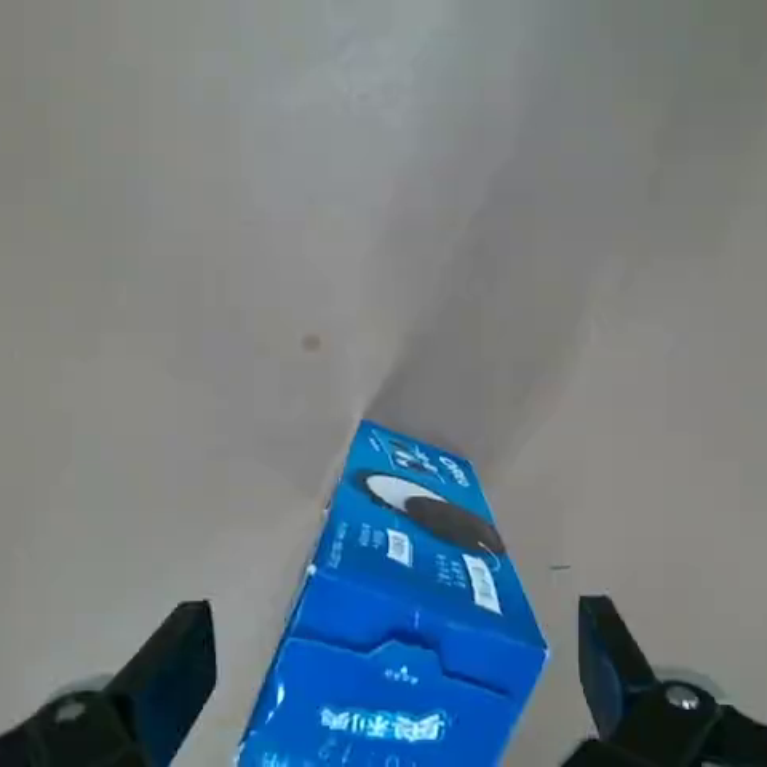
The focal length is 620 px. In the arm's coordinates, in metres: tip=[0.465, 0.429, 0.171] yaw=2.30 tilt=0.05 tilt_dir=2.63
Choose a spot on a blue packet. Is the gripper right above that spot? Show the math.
Blue packet: pixel (409, 617)
Going straight down, the gripper lands at: (401, 602)
Gap right in the image ~ 0.003 m
Gap up in the image ~ 0.003 m
Image right, in the arm's axes = (cos(yaw), sin(yaw)) = (cos(2.30), sin(2.30)) = (-0.666, 0.746)
Image up, in the arm's axes = (-sin(yaw), cos(yaw)) = (-0.746, -0.666)
Move = gap right * image right + gap up * image up = 0.003 * (-0.666, 0.746) + 0.003 * (-0.746, -0.666) = (-0.004, 0.000) m
New position = tip + move = (0.465, 0.429) + (-0.004, 0.000) = (0.461, 0.429) m
Distance to move = sqrt((-0.004)**2 + 0.000**2) = 0.004 m
Lined up (within 0.02 m)? 0.004 < 0.02, so yes
